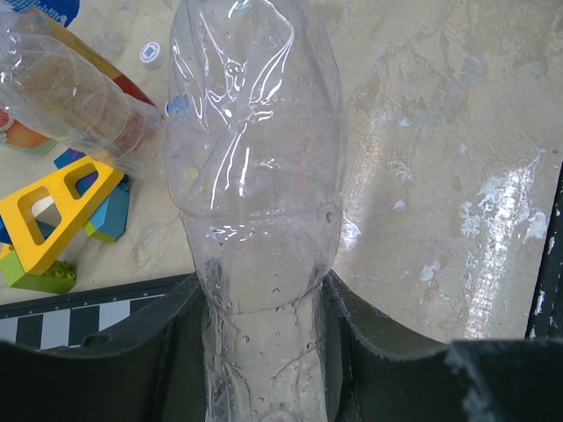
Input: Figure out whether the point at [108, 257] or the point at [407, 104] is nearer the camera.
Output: the point at [407, 104]
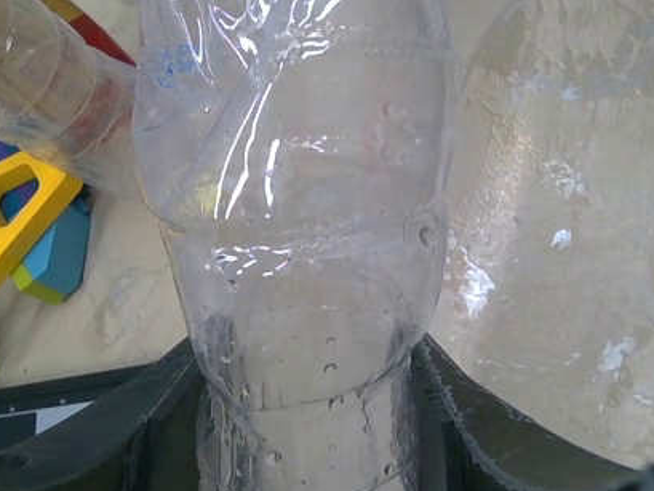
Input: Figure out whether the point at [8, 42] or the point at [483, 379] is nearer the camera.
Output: the point at [8, 42]
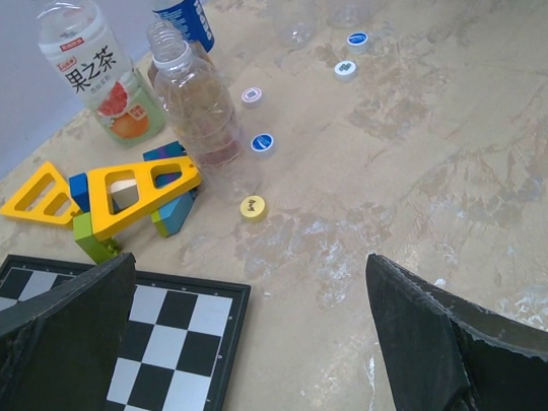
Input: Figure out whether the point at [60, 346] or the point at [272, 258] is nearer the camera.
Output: the point at [60, 346]
